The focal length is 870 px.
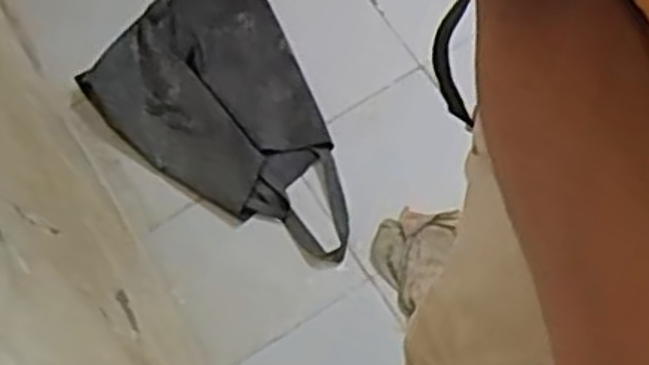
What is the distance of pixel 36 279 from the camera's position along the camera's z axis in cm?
100.0

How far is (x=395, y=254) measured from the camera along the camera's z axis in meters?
1.506

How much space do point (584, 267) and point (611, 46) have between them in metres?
0.101

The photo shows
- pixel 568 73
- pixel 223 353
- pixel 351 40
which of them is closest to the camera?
pixel 568 73

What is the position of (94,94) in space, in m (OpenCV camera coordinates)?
(-0.426, -0.163, 1.725)

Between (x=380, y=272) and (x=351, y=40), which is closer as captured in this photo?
(x=380, y=272)

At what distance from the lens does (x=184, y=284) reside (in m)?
1.552

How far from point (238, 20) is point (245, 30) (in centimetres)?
2.8

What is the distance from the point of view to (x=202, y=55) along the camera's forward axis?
1.702 m

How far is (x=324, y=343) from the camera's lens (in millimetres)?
1472

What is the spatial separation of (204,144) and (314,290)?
1.145 feet

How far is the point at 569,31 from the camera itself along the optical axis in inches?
14.90

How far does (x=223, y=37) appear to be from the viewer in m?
1.713

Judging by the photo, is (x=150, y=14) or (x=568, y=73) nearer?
(x=568, y=73)

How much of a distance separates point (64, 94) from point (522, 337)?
122.1 centimetres

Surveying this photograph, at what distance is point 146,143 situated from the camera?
5.480ft

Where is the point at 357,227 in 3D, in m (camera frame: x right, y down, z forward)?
(0.059, 0.081, 1.550)

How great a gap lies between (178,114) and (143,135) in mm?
76

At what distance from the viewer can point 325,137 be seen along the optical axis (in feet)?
5.373

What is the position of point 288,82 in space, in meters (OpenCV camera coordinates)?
(-0.064, -0.187, 1.680)

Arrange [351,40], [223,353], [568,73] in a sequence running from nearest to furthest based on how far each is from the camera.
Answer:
1. [568,73]
2. [223,353]
3. [351,40]

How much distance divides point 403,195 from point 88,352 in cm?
67.5

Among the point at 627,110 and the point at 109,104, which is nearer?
the point at 627,110
